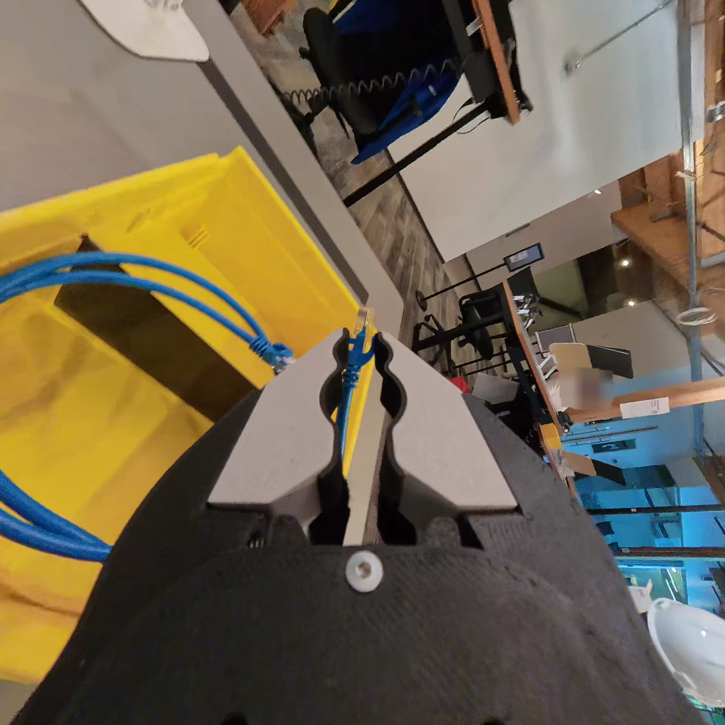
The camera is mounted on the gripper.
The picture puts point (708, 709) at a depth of 3.50 m.
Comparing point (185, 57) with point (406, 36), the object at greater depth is point (406, 36).
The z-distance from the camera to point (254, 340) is 0.19 m.
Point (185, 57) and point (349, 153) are 3.03 m apart.
